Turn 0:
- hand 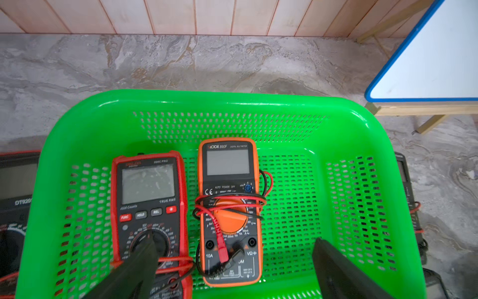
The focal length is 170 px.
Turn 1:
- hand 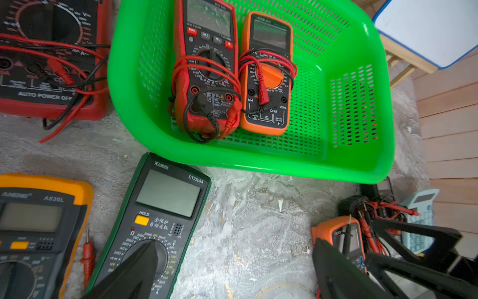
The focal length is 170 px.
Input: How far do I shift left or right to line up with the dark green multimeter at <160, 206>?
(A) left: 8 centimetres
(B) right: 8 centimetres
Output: (A)
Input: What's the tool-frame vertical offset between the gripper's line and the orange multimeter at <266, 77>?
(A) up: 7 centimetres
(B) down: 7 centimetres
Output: (A)
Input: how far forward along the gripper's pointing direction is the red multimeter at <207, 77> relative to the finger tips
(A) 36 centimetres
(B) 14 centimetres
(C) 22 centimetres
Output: (B)
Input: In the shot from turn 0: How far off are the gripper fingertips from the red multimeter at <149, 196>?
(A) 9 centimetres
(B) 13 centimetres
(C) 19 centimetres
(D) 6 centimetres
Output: (B)
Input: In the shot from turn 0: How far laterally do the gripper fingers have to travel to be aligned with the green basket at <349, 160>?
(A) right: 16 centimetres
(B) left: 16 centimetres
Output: (A)
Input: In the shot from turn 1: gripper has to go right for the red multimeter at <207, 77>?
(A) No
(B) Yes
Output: (A)
